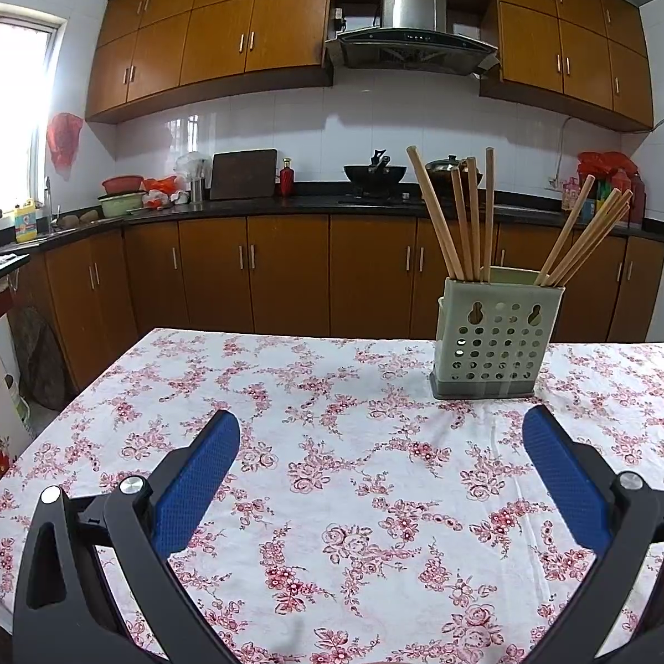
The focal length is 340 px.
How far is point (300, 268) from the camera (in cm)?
147.9
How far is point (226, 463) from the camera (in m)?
0.101
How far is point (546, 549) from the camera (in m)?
0.186
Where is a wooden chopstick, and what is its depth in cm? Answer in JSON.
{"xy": [439, 224], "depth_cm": 28.5}
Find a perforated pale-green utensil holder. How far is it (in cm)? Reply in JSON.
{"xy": [494, 329], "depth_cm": 34.7}
